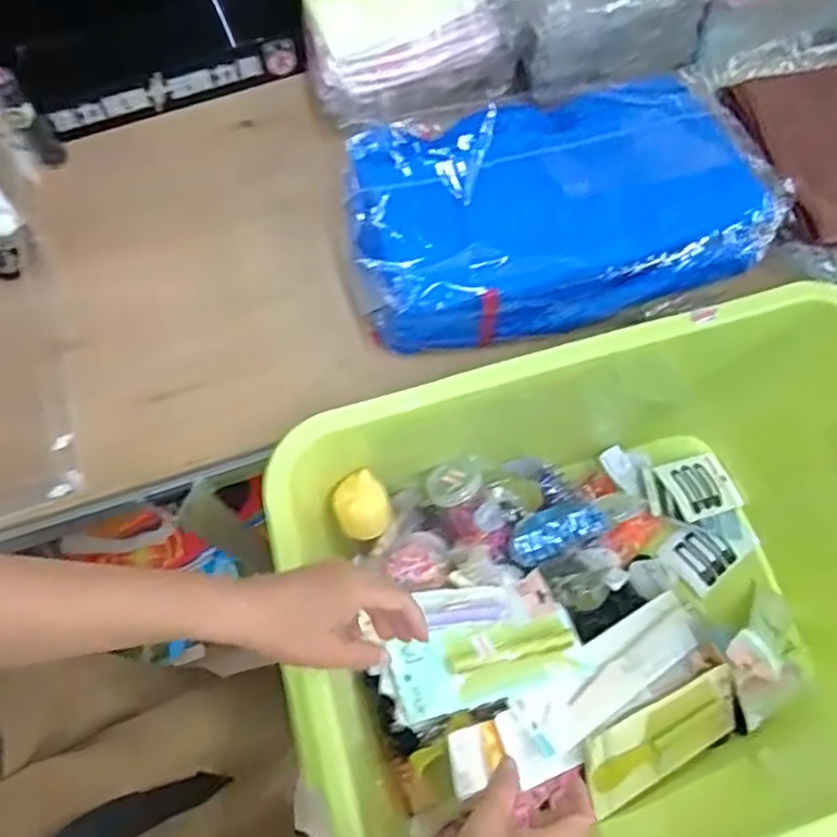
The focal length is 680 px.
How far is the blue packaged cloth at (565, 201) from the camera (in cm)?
60.2
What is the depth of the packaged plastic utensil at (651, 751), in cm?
64.0
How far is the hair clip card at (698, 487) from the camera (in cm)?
80.2
